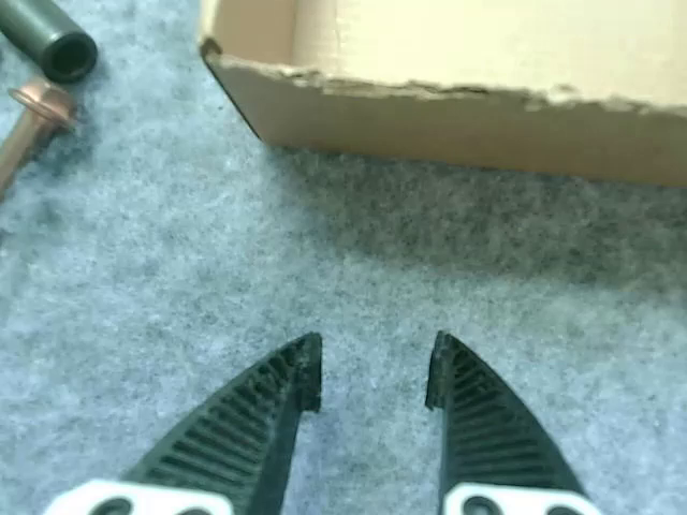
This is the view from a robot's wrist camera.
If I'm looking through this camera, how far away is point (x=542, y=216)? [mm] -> 136 mm
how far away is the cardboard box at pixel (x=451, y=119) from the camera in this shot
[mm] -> 103 mm
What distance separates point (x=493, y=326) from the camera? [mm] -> 133 mm
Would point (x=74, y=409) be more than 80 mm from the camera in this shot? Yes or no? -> yes
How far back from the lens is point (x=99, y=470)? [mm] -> 133 mm
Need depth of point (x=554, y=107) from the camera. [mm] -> 91 mm
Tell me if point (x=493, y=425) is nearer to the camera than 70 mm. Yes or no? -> no
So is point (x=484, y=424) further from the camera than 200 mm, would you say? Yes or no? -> no
